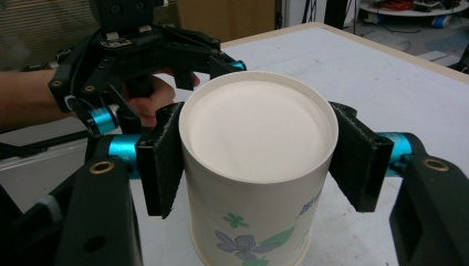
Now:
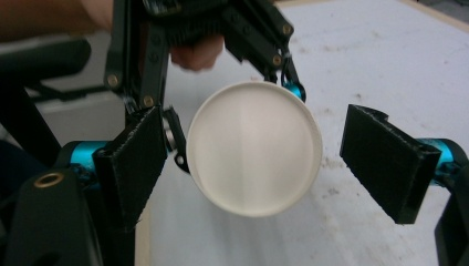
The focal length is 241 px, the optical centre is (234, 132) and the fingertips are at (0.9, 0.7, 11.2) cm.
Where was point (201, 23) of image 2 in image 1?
[148, 55]
